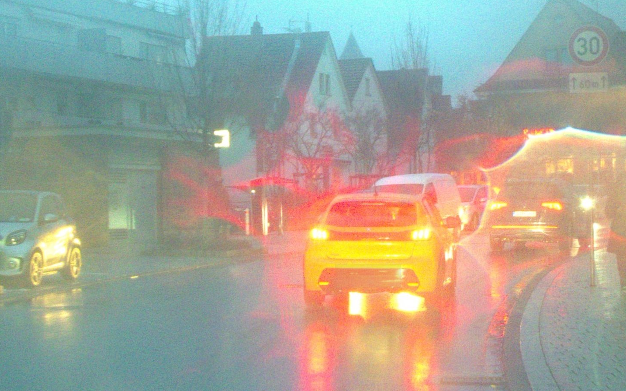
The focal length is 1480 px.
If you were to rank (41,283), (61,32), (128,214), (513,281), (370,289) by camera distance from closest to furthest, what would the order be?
(370,289) → (41,283) → (513,281) → (128,214) → (61,32)

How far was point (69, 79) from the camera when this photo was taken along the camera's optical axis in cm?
6303

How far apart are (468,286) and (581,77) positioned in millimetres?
4973

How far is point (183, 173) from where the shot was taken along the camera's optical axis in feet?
130

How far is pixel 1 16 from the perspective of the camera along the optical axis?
58.8 meters

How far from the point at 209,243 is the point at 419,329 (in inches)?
695

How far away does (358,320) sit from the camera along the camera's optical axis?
17.4 m

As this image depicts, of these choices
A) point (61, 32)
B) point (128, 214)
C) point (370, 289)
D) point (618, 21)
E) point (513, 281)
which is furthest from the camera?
point (61, 32)

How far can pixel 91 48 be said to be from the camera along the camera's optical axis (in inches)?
2550

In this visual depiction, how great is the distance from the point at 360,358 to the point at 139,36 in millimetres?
52959

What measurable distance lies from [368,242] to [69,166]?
2046cm

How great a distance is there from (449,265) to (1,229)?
866cm

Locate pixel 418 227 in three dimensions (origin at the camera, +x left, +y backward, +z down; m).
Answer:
(-1.24, -17.45, 0.37)

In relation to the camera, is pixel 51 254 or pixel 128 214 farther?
pixel 128 214

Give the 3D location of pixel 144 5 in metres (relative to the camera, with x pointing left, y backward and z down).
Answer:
(7.85, -68.94, -8.78)

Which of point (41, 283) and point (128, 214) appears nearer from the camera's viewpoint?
point (41, 283)

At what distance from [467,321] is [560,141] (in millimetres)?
4756

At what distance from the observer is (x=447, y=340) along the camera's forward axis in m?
17.4

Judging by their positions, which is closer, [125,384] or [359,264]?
[125,384]

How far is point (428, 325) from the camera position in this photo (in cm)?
1722

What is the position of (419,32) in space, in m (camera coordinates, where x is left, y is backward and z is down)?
(-3.39, -47.12, -5.15)

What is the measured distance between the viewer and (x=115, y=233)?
3639cm

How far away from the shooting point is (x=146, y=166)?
38.3 metres
